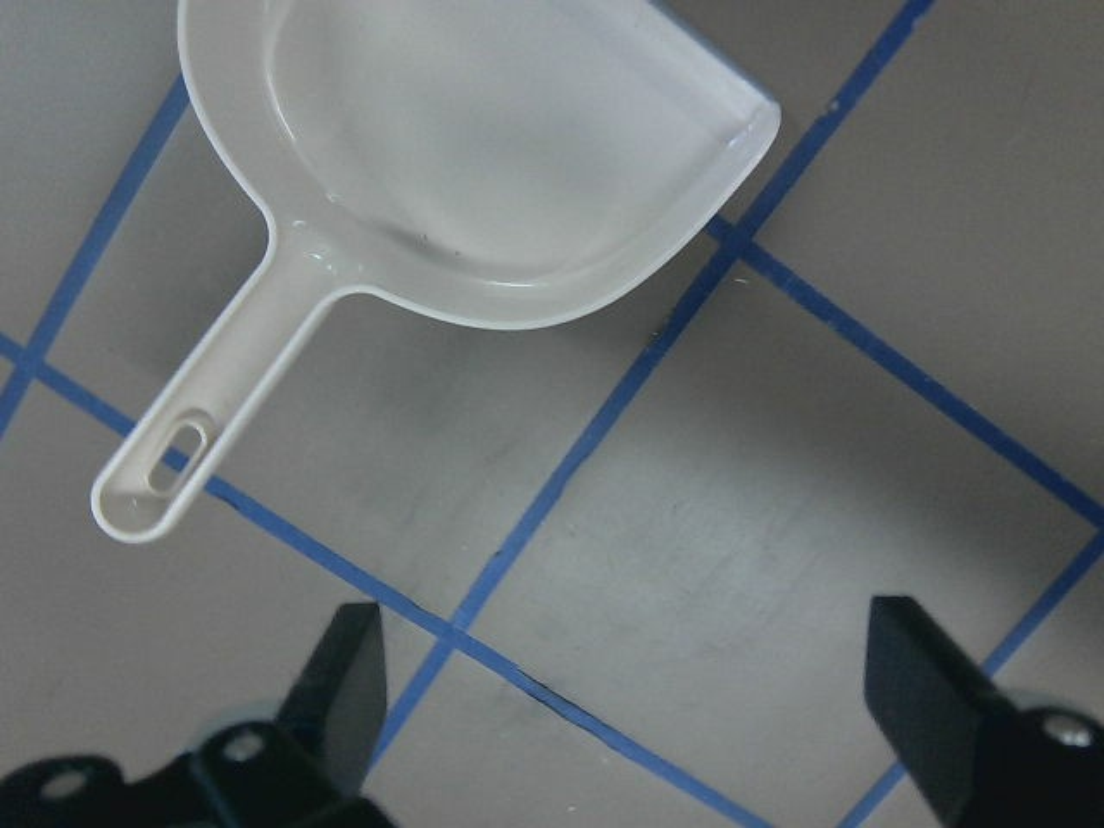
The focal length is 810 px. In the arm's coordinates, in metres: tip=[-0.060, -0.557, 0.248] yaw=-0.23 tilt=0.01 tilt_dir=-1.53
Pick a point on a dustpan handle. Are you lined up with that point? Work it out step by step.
Dustpan handle: pixel (200, 413)
Going straight down, the gripper lands at: (599, 389)
Gap right in the picture ≈ -0.151 m
Gap up in the picture ≈ 0.010 m (measured parallel to the ground, though from here the point appears below the landing spot)
Picture right, in the arm's axes = (cos(yaw), sin(yaw)) = (cos(-0.23), sin(-0.23)) = (0.974, -0.228)
Picture up, in the arm's axes = (-sin(yaw), cos(yaw)) = (0.228, 0.974)
Move = gap right · picture right + gap up · picture up = -0.151 · (0.974, -0.228) + 0.010 · (0.228, 0.974) = (-0.145, 0.044) m
Goal = tip + move = (-0.060, -0.557) + (-0.145, 0.044) = (-0.205, -0.513) m
Distance to move = √((-0.145)² + 0.044²) = 0.152 m
Lined up (within 0.02 m)? 0.152 ≥ 0.02, so no
